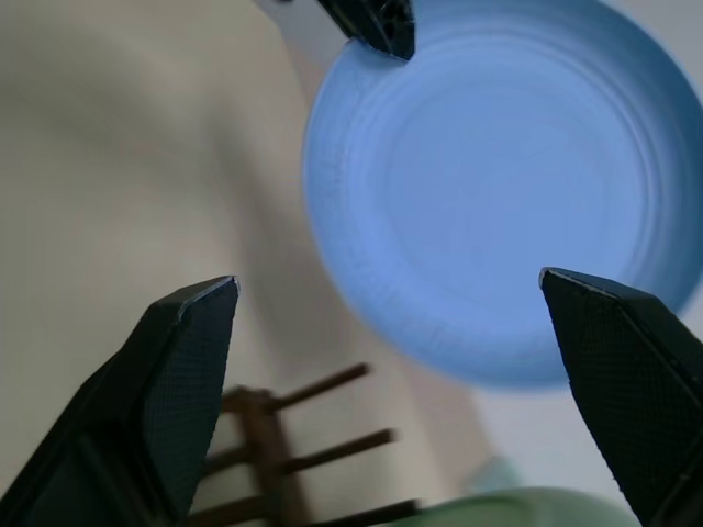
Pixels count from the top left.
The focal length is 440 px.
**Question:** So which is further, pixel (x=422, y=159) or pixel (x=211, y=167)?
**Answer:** Pixel (x=211, y=167).

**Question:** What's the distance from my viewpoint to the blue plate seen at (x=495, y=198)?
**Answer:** 221 millimeters.

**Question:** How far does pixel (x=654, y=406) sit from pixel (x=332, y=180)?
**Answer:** 181 millimeters.

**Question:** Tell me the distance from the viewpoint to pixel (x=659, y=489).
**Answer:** 65 millimeters.

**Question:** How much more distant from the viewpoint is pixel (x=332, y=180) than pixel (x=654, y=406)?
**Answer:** 160 millimeters.

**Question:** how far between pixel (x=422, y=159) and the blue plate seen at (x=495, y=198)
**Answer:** 43 millimeters.

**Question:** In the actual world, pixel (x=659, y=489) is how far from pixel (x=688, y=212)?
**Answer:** 193 millimeters.

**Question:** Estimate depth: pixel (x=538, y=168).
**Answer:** 221 millimeters.

